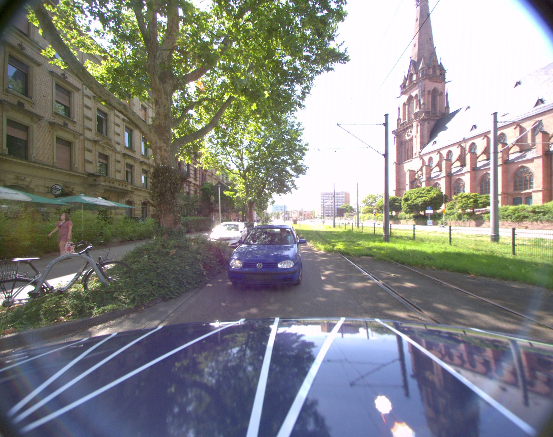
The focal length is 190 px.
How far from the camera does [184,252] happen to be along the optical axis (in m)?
5.67

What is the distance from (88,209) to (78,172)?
3251mm

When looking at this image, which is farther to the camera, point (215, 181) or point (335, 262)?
point (215, 181)

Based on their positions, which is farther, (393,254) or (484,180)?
(484,180)

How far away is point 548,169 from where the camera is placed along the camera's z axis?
32.1 metres

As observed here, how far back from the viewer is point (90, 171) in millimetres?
15836

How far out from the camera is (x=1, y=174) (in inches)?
423

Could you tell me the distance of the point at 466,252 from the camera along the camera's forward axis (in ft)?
27.6

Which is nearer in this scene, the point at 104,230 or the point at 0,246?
the point at 0,246

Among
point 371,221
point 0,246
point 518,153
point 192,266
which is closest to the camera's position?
point 192,266

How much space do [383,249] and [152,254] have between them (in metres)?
9.20

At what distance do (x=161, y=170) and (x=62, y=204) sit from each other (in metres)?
9.40

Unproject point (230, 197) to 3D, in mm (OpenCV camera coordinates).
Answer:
(-7088, -3421, 29040)

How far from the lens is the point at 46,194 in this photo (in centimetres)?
1284

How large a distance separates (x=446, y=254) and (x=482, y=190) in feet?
162

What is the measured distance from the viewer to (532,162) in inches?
1334

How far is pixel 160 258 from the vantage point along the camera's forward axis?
15.8 ft

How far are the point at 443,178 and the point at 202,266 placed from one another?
60929 millimetres

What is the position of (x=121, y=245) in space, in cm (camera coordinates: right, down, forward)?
(-931, 146, 1158)

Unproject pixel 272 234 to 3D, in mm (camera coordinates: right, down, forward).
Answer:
(-162, 409, 5717)

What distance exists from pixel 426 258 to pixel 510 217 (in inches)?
1240

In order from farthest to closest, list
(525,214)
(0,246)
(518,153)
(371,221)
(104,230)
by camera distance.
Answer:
(371,221) → (518,153) → (525,214) → (104,230) → (0,246)

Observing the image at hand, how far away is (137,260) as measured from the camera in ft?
16.0
